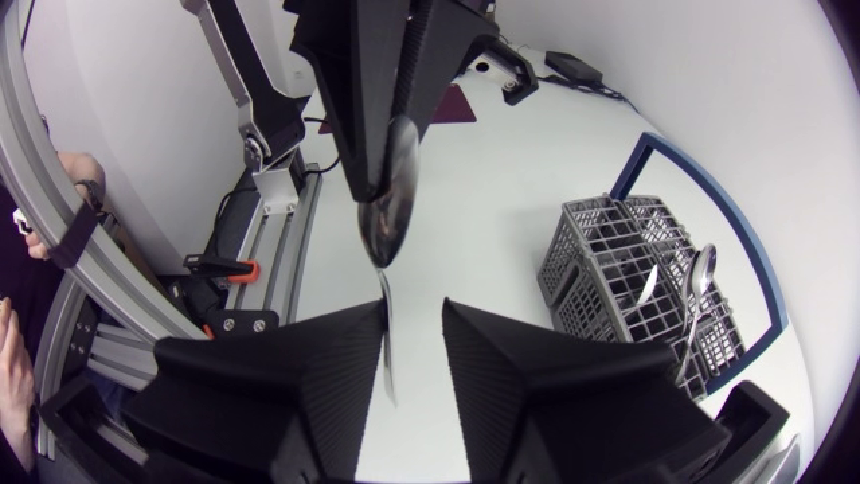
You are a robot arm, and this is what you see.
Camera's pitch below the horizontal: 49 deg
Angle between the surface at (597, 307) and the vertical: 5 deg
